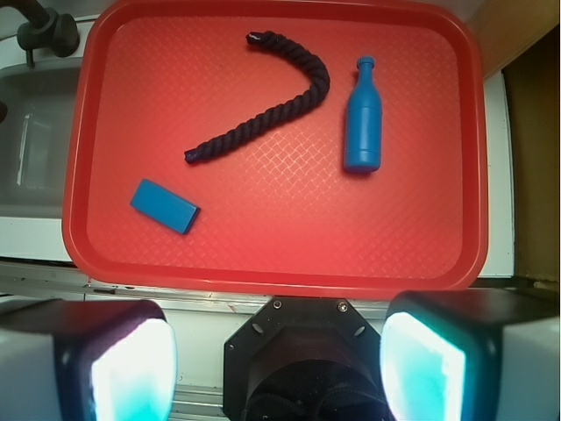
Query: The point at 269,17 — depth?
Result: Approximately 30.8 centimeters.
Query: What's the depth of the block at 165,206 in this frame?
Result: Around 28.6 centimeters.
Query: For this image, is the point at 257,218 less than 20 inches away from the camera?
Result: Yes
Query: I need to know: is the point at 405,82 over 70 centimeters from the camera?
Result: No
